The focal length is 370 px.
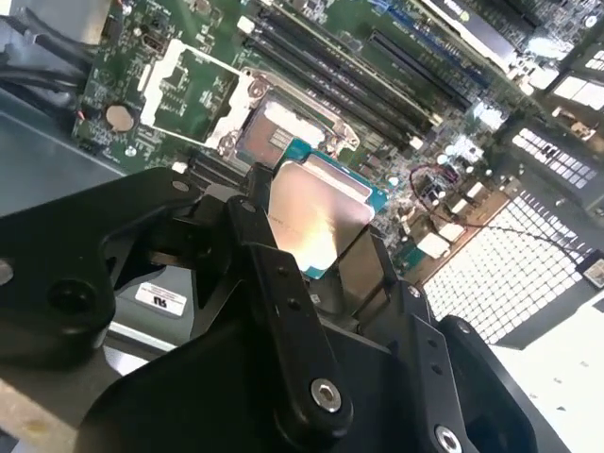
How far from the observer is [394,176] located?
0.301m

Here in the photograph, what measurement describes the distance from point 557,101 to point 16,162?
37.5 cm

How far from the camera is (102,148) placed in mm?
295

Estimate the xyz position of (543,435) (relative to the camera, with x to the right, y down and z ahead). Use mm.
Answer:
(53, 46, 81)

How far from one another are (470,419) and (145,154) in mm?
286

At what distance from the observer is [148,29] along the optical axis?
249 millimetres

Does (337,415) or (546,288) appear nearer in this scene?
(337,415)

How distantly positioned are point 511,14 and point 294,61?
14.6 cm

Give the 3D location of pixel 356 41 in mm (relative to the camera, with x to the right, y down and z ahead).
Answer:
(38, -126, 254)

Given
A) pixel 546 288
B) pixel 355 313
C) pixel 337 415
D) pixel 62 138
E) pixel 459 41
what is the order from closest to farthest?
pixel 337 415 < pixel 355 313 < pixel 459 41 < pixel 546 288 < pixel 62 138

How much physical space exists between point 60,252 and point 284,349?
4.4 cm

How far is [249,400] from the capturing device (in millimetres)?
64

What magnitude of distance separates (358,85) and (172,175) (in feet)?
0.643

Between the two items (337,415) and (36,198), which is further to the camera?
(36,198)

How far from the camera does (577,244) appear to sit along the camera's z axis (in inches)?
8.49

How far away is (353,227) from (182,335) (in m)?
0.136

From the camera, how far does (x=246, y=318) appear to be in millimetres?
80

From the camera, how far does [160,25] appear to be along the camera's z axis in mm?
249

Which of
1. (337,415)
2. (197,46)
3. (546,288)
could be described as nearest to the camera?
(337,415)

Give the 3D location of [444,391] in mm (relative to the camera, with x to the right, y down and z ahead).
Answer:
(30, 34, 76)

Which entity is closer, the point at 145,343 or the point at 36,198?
the point at 145,343

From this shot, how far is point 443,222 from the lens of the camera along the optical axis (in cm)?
30.5

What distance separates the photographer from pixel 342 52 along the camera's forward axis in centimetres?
25.6
